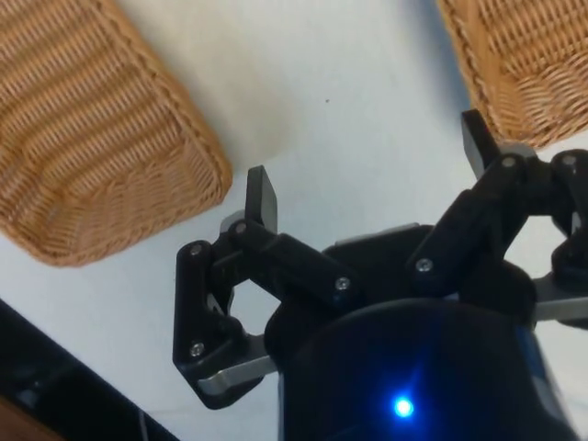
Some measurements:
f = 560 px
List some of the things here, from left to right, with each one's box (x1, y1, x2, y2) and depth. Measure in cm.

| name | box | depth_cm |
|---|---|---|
| brown wicker basket | [0, 0, 232, 266] | 47.0 |
| brown wicker basket | [437, 0, 588, 148] | 41.3 |

